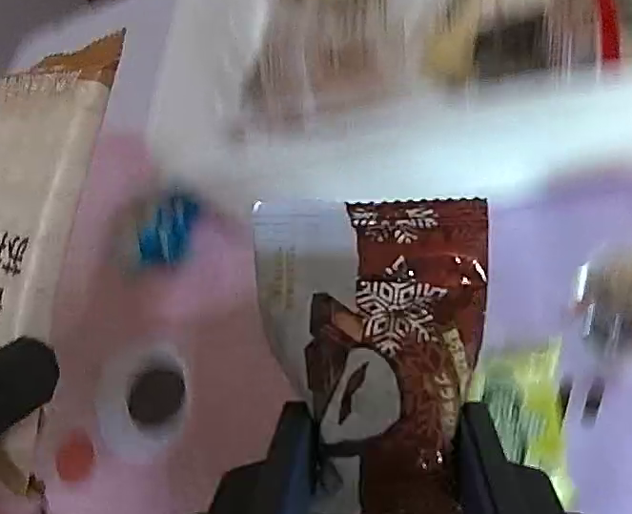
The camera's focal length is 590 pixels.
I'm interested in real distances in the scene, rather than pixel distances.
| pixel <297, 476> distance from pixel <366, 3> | 265 mm |
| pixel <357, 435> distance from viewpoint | 111 mm |
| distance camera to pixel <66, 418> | 322 mm |
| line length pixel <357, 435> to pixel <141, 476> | 221 mm |
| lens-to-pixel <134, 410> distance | 307 mm |
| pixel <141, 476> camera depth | 289 mm |
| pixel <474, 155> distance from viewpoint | 242 mm |
